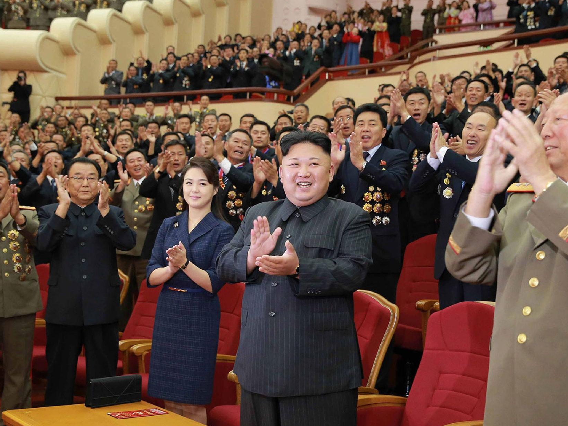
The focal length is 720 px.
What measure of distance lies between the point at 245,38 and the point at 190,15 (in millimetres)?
3306

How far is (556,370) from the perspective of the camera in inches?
55.6

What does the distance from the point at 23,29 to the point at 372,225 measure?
451 inches

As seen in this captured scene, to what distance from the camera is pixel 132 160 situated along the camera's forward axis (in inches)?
207

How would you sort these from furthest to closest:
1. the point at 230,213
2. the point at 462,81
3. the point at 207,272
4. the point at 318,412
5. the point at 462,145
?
the point at 462,81, the point at 230,213, the point at 462,145, the point at 207,272, the point at 318,412

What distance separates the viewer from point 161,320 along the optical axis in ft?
9.54

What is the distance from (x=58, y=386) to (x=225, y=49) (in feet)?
29.4

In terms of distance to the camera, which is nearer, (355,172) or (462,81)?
(355,172)

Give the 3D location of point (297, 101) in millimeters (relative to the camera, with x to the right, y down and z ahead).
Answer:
(194, -1652, 10683)

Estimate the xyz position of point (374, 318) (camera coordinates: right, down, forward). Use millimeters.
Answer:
(363, 421, 2855)

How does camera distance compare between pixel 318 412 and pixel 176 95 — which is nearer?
pixel 318 412

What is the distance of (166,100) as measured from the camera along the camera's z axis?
11377mm

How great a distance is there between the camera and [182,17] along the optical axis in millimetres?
14812

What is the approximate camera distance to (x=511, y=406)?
4.84ft

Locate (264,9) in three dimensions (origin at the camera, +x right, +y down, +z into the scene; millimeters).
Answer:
(-422, -4471, 15895)

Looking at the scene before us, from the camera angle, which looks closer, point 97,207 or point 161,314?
point 161,314

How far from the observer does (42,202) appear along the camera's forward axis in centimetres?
547

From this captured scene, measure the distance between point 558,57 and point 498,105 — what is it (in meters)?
1.81

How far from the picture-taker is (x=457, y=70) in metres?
9.28

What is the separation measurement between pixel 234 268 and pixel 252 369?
292 millimetres

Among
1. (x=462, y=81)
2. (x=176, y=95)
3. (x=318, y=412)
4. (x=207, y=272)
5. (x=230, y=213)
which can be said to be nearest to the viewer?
(x=318, y=412)

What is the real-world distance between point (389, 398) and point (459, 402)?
0.91 ft

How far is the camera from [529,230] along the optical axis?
156 centimetres
